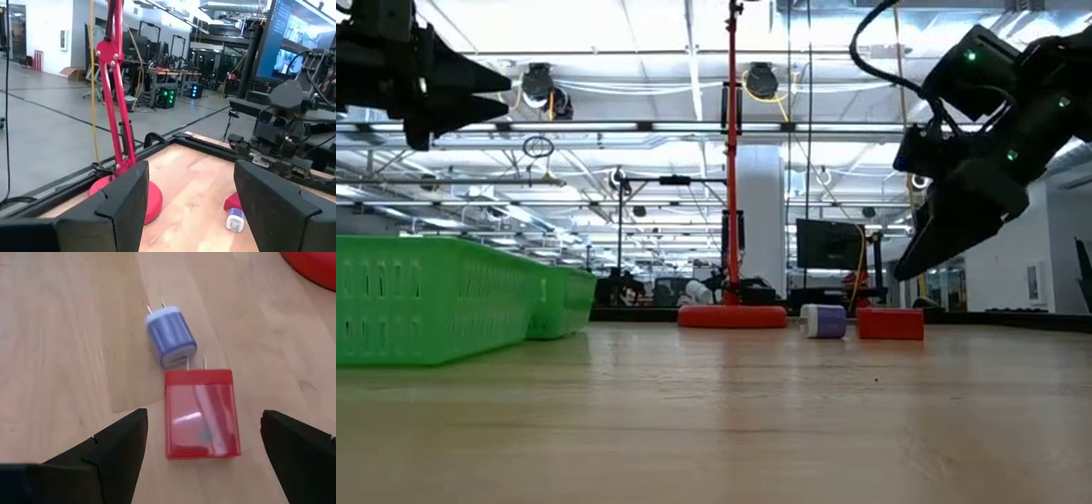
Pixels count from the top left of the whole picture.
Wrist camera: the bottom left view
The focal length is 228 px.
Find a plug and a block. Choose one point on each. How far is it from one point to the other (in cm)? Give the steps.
Plug: at (171, 337), depth ≈ 15.6 cm
Block: at (202, 421), depth ≈ 13.3 cm
Difference across the image ≈ 5.7 cm
Depth difference = 15.6 - 13.3 = 2.3 cm
Distance = sqrt(difference across the image^2 + depth difference^2) = sqrt(5.7^2 + 2.3^2) = 6.1 cm
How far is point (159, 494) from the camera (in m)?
0.142
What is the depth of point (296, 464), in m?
0.077
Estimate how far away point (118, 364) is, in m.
0.181
